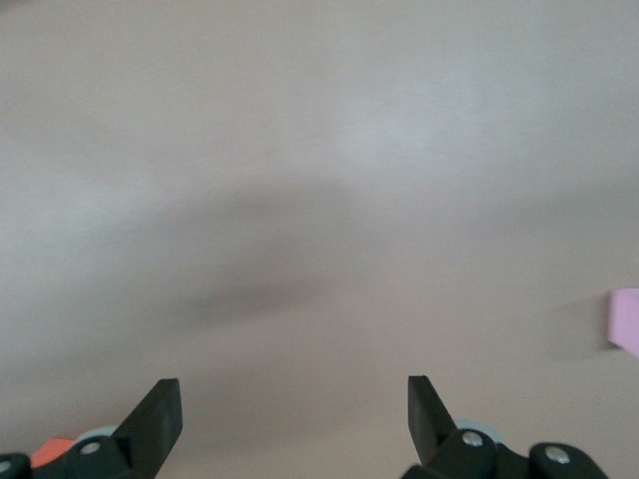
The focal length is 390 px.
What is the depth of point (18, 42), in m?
0.403
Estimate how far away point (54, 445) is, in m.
0.489
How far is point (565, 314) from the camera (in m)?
0.442
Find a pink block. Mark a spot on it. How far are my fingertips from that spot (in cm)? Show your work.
Where the fingertips would meet: at (296, 381), depth ≈ 16.4 cm
Pink block: at (624, 299), depth ≈ 41.6 cm
Forward = object depth − fingertip depth = 41.6 − 16.4 = 25.2 cm
Right of the fingertips ≈ 34.0 cm
Down from the fingertips ≈ 0.4 cm
Distance = √(forward² + right² + down²) = √(25.2² + 34.0² + 0.4²) = 42.3 cm
